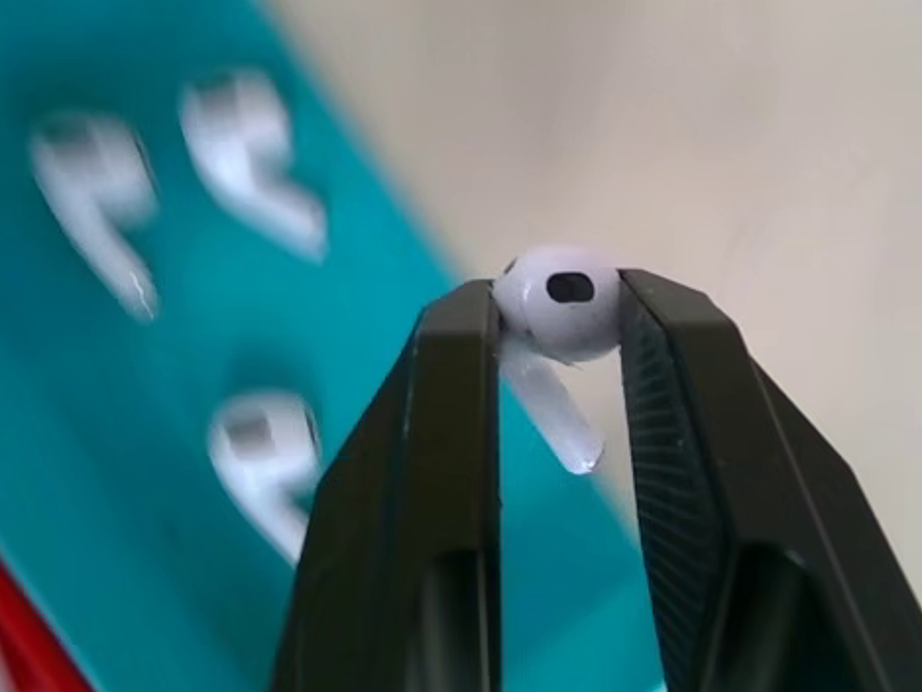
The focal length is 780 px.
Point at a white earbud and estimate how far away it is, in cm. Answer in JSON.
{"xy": [262, 437], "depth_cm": 14.7}
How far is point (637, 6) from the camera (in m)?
0.164
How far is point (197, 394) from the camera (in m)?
0.152
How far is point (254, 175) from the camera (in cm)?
15.0
